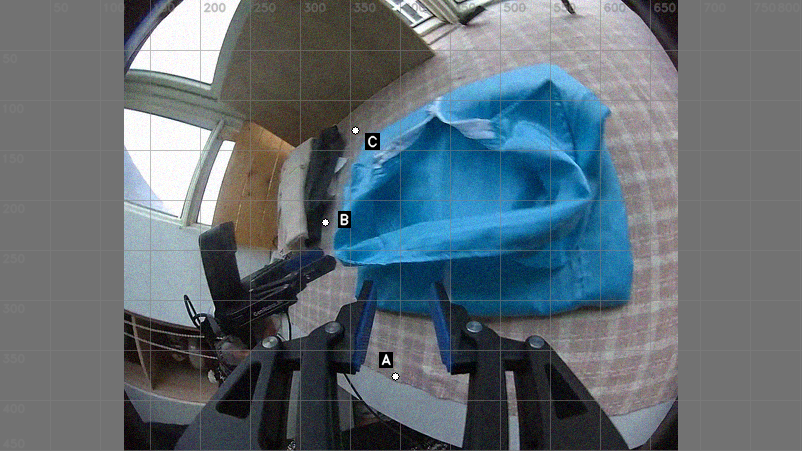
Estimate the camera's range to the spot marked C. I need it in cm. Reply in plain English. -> The camera sees the spot marked C at a depth of 43.3 centimeters.
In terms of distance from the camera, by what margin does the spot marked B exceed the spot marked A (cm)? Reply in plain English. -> Subtracting the depth of the spot marked A from that of the spot marked B gives 18.6 centimeters.
